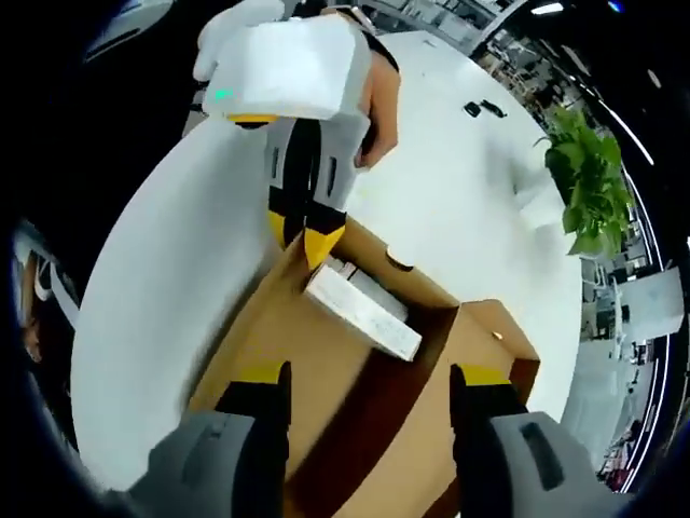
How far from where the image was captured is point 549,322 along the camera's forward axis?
1.382ft

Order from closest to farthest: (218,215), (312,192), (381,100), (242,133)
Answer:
(381,100), (312,192), (218,215), (242,133)

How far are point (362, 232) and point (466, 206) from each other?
0.28 meters

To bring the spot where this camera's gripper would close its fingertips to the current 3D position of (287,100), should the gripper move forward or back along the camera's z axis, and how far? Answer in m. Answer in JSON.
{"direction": "back", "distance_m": 0.057}

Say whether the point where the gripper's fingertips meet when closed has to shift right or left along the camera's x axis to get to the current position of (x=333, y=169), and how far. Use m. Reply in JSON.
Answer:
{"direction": "left", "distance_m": 0.028}

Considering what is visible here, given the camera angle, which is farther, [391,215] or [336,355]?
[391,215]

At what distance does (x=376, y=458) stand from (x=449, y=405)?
0.282 feet

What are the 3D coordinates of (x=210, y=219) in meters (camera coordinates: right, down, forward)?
(-0.179, -0.052, 0.228)

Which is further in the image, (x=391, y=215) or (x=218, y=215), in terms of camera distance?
(x=391, y=215)

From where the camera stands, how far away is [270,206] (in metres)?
0.18

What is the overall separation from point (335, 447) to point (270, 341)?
0.14 meters

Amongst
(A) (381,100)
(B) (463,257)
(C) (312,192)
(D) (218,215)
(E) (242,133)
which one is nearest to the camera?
(A) (381,100)

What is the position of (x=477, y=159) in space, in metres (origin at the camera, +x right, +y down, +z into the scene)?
(0.275, -0.243, 0.443)

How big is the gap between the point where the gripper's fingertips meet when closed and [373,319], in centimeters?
6.9

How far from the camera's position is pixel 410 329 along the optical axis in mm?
205

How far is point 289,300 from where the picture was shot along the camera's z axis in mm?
239

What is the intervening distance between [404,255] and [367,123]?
214 mm

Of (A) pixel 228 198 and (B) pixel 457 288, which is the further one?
(B) pixel 457 288

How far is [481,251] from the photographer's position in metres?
0.36

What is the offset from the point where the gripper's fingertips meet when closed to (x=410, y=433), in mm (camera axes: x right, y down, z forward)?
(33, 95, 29)

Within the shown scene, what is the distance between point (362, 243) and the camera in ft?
0.65

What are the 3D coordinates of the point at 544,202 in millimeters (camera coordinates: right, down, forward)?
(445, -145, 398)

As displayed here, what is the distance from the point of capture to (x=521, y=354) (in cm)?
22.1

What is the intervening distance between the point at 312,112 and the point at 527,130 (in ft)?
4.15

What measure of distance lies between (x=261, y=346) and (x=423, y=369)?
0.17 metres

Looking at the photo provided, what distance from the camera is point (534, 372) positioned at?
20.1 centimetres

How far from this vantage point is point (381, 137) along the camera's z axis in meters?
0.14
